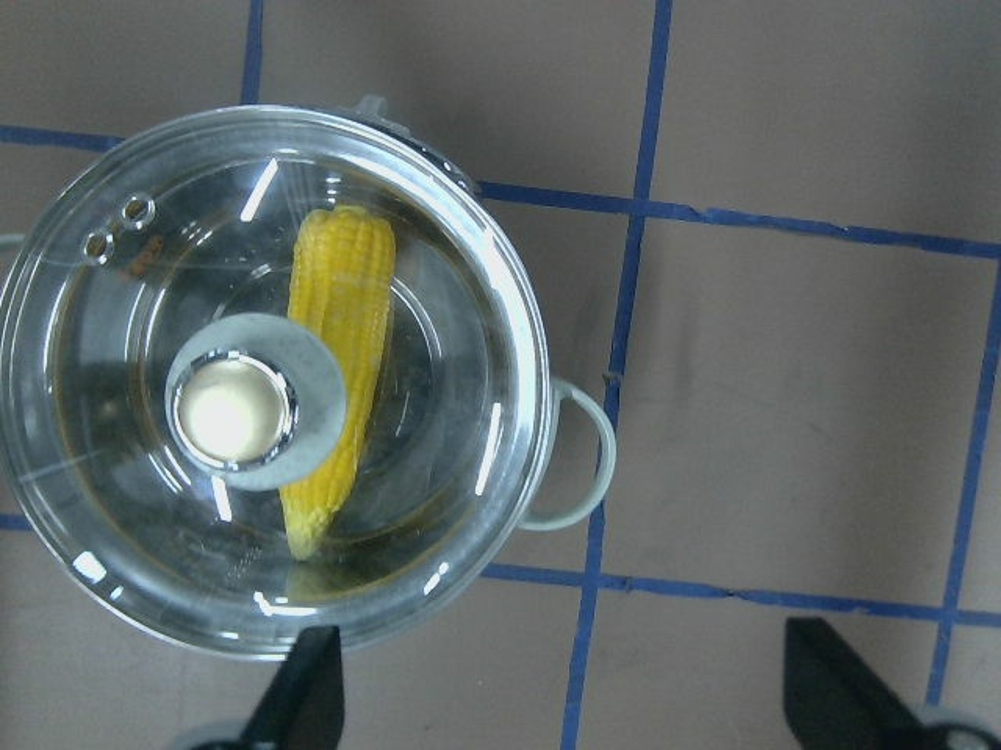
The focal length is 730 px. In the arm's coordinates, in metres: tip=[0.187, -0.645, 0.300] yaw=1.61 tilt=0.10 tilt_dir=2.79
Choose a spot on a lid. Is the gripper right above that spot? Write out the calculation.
Lid: at (147, 327)
Where the gripper would land: (520, 499)
Gap right in the picture ≈ -0.186 m
Gap up in the picture ≈ 0.086 m
Picture right, in the arm's axes = (cos(yaw), sin(yaw)) = (cos(1.61), sin(1.61)) = (-0.039, 0.999)
Picture up, in the arm's axes = (-sin(yaw), cos(yaw)) = (-0.999, -0.039)
Move = gap right × picture right + gap up × picture up = -0.186 × (-0.039, 0.999) + 0.086 × (-0.999, -0.039) = (-0.079, -0.189) m
New position = tip + move = (0.187, -0.645) + (-0.079, -0.189) = (0.108, -0.834) m
Distance to move = √((-0.079)² + (-0.189)²) = 0.205 m
Lined up (within 0.02 m)? 0.205 ≥ 0.02, so no
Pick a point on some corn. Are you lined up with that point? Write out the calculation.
Corn: at (346, 249)
Where the gripper would land: (520, 499)
Gap right in the picture ≈ -0.080 m
Gap up in the picture ≈ 0.120 m
Picture right, in the arm's axes = (cos(yaw), sin(yaw)) = (cos(1.61), sin(1.61)) = (-0.039, 0.999)
Picture up, in the arm's axes = (-sin(yaw), cos(yaw)) = (-0.999, -0.039)
Move = gap right × picture right + gap up × picture up = -0.080 × (-0.039, 0.999) + 0.120 × (-0.999, -0.039) = (-0.117, -0.085) m
New position = tip + move = (0.187, -0.645) + (-0.117, -0.085) = (0.070, -0.730) m
Distance to move = √((-0.117)² + (-0.085)²) = 0.145 m
Lined up (within 0.02 m)? 0.145 ≥ 0.02, so no
